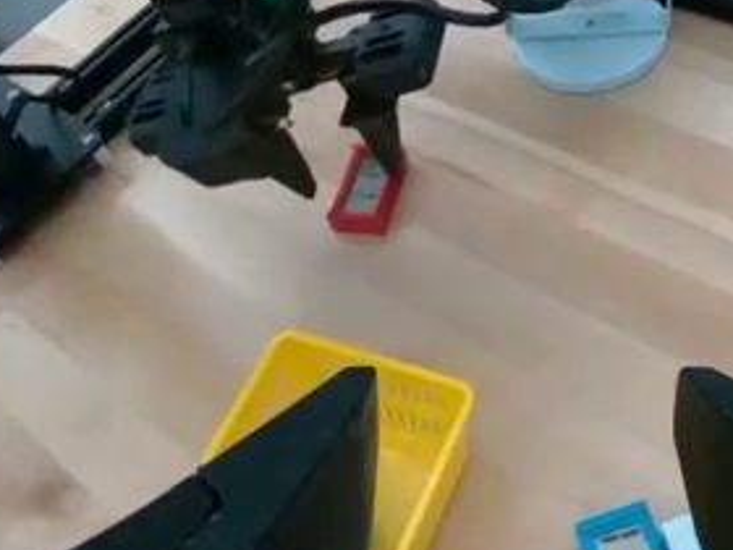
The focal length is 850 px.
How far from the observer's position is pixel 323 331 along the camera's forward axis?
1.663 ft

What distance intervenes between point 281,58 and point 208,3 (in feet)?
0.130

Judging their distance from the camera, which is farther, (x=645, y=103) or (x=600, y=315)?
(x=645, y=103)

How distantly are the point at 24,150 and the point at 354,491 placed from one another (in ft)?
1.953

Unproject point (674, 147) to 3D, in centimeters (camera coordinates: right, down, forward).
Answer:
(18.9, -7.8, 50.2)

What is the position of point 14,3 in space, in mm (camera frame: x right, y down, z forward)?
(-962, -750, 2442)

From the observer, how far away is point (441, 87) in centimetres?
59.4

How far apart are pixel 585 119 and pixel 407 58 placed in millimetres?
191

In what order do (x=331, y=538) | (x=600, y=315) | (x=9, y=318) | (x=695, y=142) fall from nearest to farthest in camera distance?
(x=331, y=538)
(x=600, y=315)
(x=695, y=142)
(x=9, y=318)

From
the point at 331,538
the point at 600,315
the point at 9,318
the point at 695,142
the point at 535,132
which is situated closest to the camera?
the point at 331,538

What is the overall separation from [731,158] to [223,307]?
1.060 feet

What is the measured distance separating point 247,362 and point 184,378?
0.040 m

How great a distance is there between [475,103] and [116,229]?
26.3 centimetres

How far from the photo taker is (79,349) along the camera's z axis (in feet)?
1.832

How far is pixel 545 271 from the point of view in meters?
0.482

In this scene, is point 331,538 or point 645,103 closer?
point 331,538

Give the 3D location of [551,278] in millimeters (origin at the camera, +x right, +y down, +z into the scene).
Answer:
(107, 2, 478)

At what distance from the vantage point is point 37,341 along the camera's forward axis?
1.883 feet

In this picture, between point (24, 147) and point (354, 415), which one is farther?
point (24, 147)

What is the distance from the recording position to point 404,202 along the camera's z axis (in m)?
0.545

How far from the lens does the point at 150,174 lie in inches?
24.92

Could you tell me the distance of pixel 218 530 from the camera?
66 millimetres

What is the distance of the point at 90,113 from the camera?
0.668 metres
